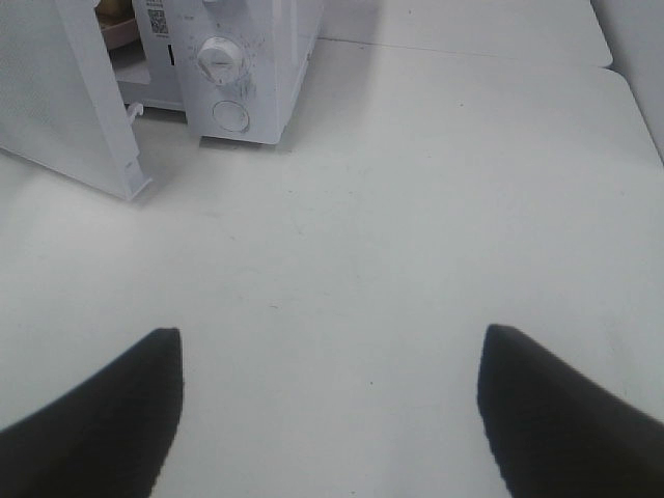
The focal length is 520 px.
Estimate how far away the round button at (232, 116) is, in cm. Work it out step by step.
Real size ≈ 3.4 cm
Edge pixels: (214, 116), (248, 116)
Size in the image = 248 − 214 = 34 px
Depth = focal length × real size / size in the image = 520 × 3.4 / 34 = 52.0 cm
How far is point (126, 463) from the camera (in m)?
0.089
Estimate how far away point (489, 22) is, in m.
0.733
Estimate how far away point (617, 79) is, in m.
0.653
